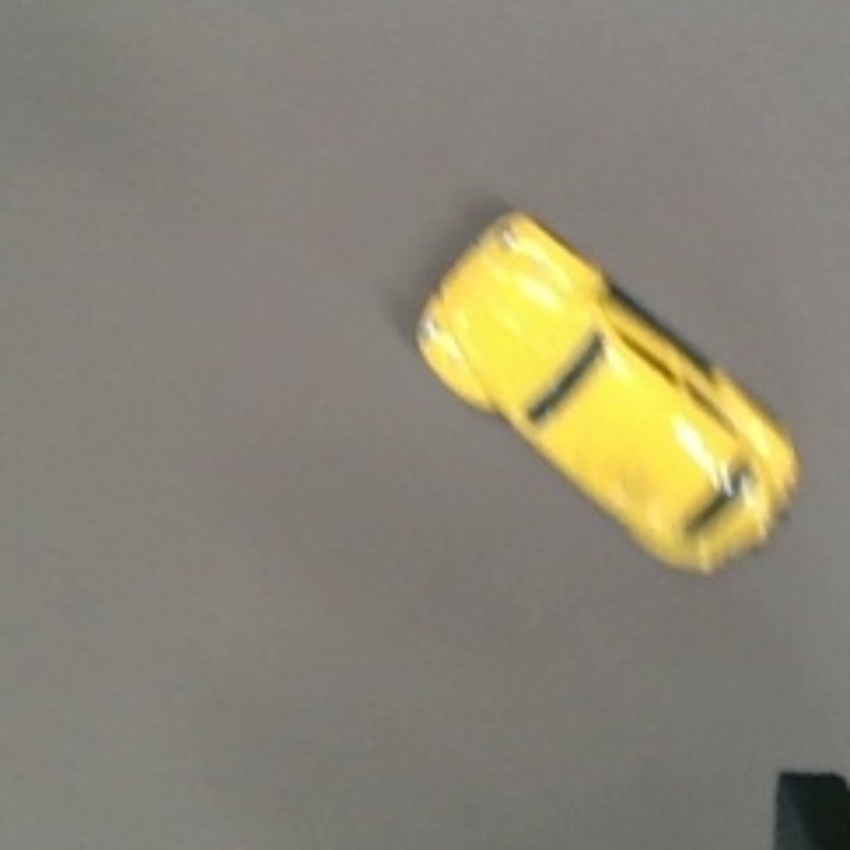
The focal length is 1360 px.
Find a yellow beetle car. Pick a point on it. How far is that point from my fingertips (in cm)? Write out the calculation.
Where the fingertips would meet: at (388, 799), depth ≈ 16.4 cm
Yellow beetle car: at (526, 334), depth ≈ 33.7 cm
Forward = object depth - fingertip depth = 33.7 - 16.4 = 17.3 cm
Right of the fingertips ≈ 2.3 cm
Down from the fingertips ≈ -5.3 cm
Straight-line distance = √(forward² + right² + down²) = √(17.3² + 2.3² + (-5.3)²) = 18.2 cm
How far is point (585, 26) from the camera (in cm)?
35.1
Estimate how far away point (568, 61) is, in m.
0.352
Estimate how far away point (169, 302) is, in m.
0.371
